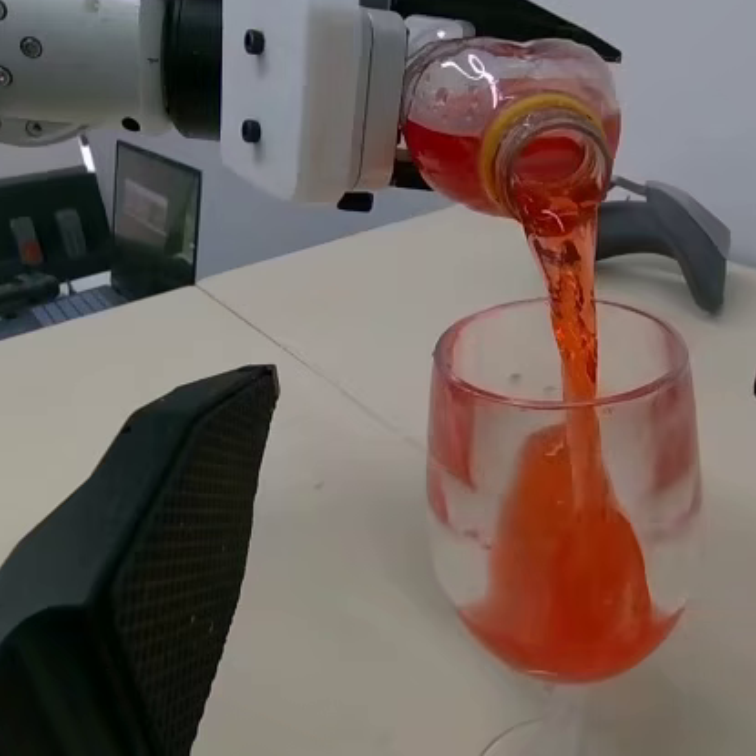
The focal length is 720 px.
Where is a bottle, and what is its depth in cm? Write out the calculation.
Pixel: (510, 122)
Opposite edges: (402, 130), (617, 135)
Size in the image = sqrt((617 - 402)^2 + (135 - 130)^2) = 215 px
Physical size: about 5.7 cm
Distance from the camera = focal length * physical size / size in the image = 720 * 5.7 / 215 = 19.1 cm
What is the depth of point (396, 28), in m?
0.191
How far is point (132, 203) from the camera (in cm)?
96.4
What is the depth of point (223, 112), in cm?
20.3
